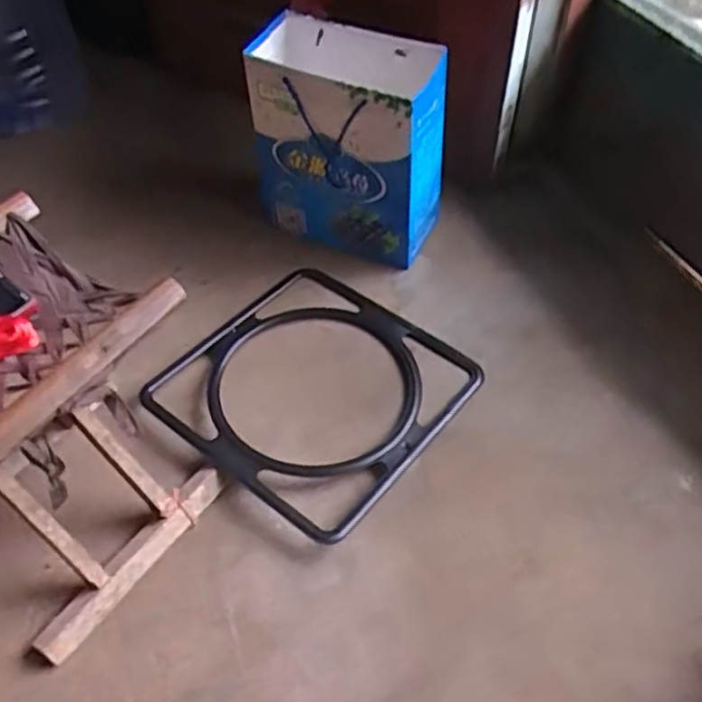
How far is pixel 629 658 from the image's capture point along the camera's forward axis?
72.4 centimetres

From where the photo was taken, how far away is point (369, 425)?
0.903 m

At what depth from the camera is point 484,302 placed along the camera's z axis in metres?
1.014

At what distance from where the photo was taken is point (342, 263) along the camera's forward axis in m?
1.096

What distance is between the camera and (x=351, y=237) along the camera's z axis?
3.501 feet

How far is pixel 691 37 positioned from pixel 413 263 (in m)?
0.450

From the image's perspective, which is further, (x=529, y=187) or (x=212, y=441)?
(x=529, y=187)

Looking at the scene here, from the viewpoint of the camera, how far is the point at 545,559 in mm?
799

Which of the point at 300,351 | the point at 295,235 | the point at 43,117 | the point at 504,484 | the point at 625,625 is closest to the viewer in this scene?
the point at 625,625

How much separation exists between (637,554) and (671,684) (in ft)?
0.450

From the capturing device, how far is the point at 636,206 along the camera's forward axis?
3.340 ft

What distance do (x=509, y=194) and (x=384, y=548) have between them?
1.905 feet

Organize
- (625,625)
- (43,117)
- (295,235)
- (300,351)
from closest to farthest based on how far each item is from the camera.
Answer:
(625,625) → (300,351) → (295,235) → (43,117)

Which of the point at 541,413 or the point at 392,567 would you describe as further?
the point at 541,413

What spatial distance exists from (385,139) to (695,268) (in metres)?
0.477

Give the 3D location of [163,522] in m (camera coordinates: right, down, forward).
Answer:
(-0.207, 0.189, 0.800)

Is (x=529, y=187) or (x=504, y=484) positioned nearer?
(x=504, y=484)

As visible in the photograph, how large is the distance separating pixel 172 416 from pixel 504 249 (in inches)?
20.98

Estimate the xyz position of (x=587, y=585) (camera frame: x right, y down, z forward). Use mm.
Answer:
(255, 253, 779)

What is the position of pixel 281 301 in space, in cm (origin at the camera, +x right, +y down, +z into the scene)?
(-10.0, -7.1, 103.3)

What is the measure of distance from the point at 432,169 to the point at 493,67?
6.25 inches

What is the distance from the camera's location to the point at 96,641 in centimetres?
74.2

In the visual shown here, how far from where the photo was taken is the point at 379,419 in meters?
0.904
